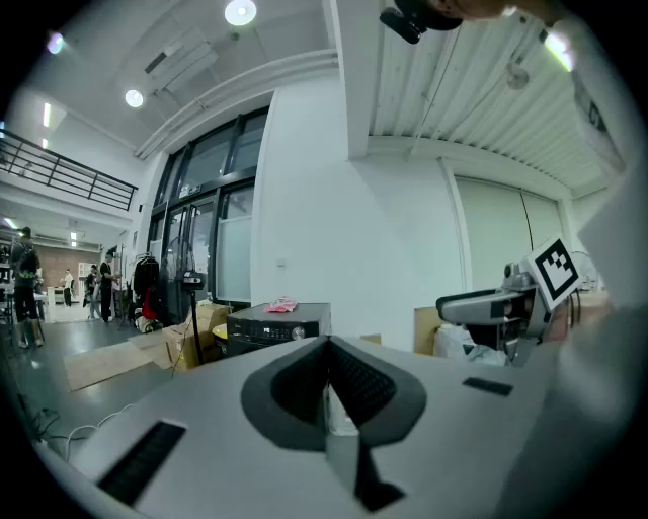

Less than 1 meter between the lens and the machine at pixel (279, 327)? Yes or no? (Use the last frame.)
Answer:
yes
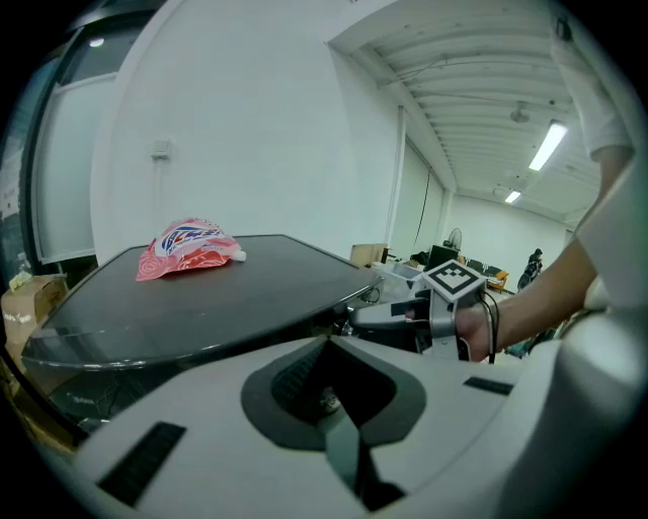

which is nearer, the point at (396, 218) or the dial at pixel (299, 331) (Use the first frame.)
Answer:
Pretty sure it's the dial at pixel (299, 331).
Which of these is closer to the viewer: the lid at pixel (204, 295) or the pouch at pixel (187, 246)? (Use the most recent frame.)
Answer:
Pretty sure it's the lid.
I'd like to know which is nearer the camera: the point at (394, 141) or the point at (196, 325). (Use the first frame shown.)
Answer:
The closer one is the point at (196, 325).
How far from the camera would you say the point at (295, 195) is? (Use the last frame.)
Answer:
0.89 meters.
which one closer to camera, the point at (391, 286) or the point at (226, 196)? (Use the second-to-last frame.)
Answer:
The nearer one is the point at (391, 286).
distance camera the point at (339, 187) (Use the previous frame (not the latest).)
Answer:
About 1.54 meters from the camera.
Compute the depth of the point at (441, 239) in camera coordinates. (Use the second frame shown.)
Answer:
It's about 3.70 meters away.
